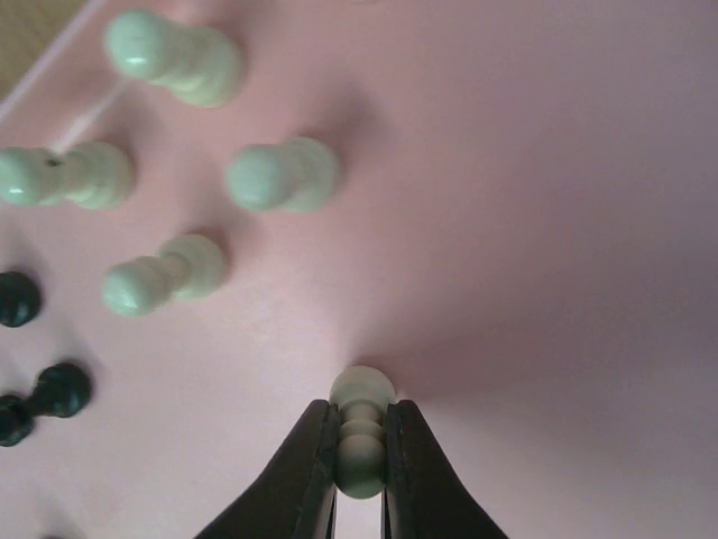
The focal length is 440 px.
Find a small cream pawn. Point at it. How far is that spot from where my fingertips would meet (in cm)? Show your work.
Where the fingertips would meet: at (364, 424), depth ~ 9.5 cm
Small cream pawn: at (187, 270), depth ~ 9.7 cm
Forward = object depth - fingertip depth = 9.7 - 9.5 = 0.2 cm
Right of the fingertips ~ -3.9 cm
Down from the fingertips ~ -3.4 cm
Straight-line distance = sqrt(forward**2 + right**2 + down**2) = sqrt(0.2**2 + (-3.9)**2 + (-3.4)**2) = 5.2 cm
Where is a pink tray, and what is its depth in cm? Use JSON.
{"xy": [512, 252], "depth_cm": 9.2}
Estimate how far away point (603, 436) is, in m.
0.095
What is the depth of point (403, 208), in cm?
9.5
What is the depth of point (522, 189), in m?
0.088
